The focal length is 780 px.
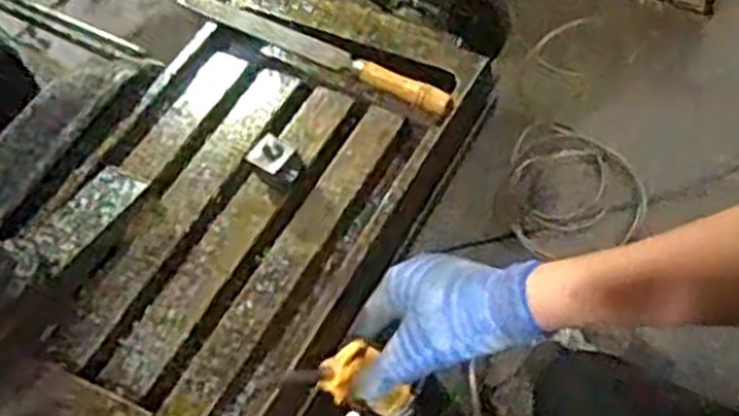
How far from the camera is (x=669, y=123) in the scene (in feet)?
5.560

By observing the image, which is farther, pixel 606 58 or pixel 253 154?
pixel 606 58

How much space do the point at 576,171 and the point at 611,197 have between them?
0.086 meters

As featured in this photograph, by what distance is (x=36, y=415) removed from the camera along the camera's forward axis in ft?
1.692

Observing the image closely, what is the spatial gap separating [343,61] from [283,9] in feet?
0.320

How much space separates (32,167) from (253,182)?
0.158m

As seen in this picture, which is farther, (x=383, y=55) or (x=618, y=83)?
(x=618, y=83)

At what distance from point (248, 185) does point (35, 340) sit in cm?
16.1

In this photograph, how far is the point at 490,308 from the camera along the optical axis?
1.525 feet

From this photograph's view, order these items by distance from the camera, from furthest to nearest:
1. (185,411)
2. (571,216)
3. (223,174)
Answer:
(571,216)
(223,174)
(185,411)

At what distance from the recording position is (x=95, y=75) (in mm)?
658

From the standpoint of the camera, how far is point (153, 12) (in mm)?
2081

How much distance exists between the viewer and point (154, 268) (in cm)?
57.8

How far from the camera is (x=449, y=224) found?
1480mm

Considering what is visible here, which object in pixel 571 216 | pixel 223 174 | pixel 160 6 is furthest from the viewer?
pixel 160 6

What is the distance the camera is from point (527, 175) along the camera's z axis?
1513mm

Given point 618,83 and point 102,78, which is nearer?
point 102,78

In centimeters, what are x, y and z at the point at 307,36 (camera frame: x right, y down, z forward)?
(-4.6, -13.9, 65.2)

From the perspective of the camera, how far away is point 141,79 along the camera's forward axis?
669mm

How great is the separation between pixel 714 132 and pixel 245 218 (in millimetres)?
1400

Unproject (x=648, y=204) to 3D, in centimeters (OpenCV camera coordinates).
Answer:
(55.0, -0.6, 147.4)

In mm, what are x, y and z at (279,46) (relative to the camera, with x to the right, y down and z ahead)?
(-69, -131, 659)

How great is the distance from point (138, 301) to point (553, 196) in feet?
3.495
